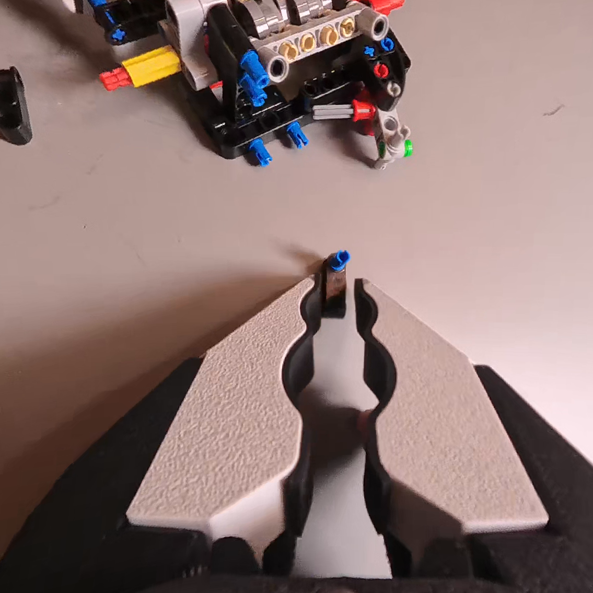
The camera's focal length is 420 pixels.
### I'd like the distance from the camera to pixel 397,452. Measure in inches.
2.8 in

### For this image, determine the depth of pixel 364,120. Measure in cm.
16.7 cm

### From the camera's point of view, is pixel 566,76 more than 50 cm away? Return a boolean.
false

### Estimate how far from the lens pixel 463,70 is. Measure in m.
0.194 m

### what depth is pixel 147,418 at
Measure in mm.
83 mm

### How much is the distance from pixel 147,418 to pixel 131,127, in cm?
11.3 cm

